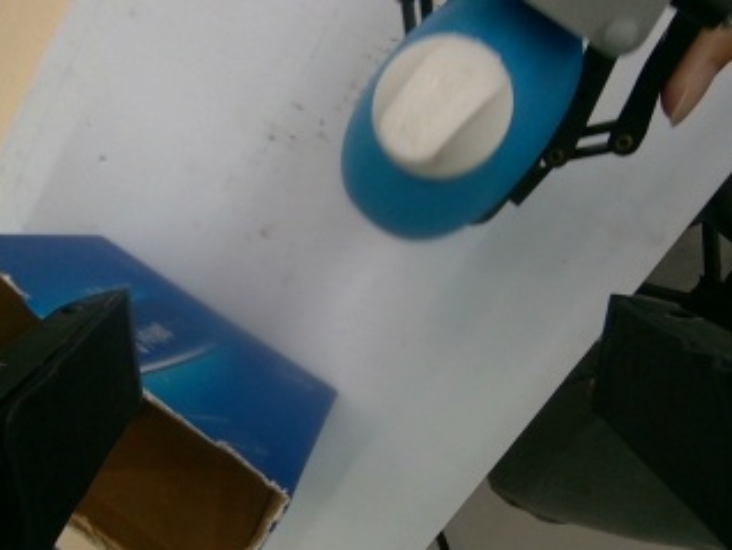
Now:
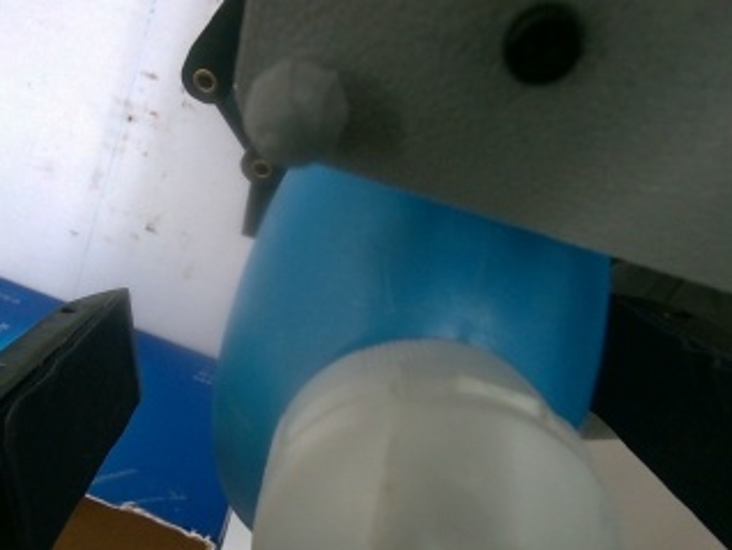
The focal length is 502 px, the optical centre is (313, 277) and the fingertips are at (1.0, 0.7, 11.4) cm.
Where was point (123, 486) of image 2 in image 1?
[219, 429]
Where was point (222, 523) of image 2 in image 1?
[296, 481]
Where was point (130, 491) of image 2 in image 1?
[224, 434]
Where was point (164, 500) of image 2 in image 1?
[250, 450]
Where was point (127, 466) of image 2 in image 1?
[221, 414]
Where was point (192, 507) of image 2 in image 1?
[272, 464]
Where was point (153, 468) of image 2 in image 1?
[241, 423]
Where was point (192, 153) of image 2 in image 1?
[316, 176]
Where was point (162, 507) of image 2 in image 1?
[249, 453]
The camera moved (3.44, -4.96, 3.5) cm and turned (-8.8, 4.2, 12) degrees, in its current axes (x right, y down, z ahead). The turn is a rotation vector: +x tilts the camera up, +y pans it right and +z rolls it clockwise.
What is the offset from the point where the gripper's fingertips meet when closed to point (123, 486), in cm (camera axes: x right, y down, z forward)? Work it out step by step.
Match in image 1: (219, 429)
Lens distortion: small
Without the rotation = (219, 429) rotated by (8.8, -4.2, -12) degrees = (210, 369)
Disparity in y = 369 − 486 = -117 px
Pixels from centre = 369 − 277 = 92 px
Depth = (focal length × move down − pixels from centre × move ahead) / disparity = (502 × (-4.96) − 92 × 3.5) / (-117) = (-2489.92 − 322) / (-117) = -2811.92 / (-117) = 24.0 cm
Right of the camera ≈ -9.2 cm
Down from the camera ≈ 10.1 cm
From the fingertips = (right, down, depth) − fingertips = (-9.2, 10.1, 24.0) − (1.0, 0.7, 11.4) = (-10.2, 9.4, 12.6) cm
Between the fingers? no
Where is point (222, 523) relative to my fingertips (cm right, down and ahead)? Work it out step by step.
Match in image 1: (296, 481)
Lens distortion: small
Without the rotation = (296, 481) rotated by (8.8, -4.2, -12) degrees = (294, 399)
Disparity in y = 399 − 523 = -124 px
Pixels from centre = 399 − 277 = 122 px
Depth = (focal length × move down − pixels from centre × move ahead) / disparity = (502 × (-4.96) − 122 × 3.5) / (-124) = (-2489.92 − 427) / (-124) = -2916.92 / (-124) = 23.5 cm
Right of the camera = (x − centre x) × depth / focal length = (222 − 313) × 23.5 / 502 = -4.3 cm
Down from the camera = (y − centre y) × depth / focal length = (523 − 277) × 23.5 / 502 = 11.5 cm
From the fingertips = (right, down, depth) − fingertips = (-4.3, 11.5, 23.5) − (1.0, 0.7, 11.4) = (-5.3, 10.8, 12.1) cm
Between the fingers? no
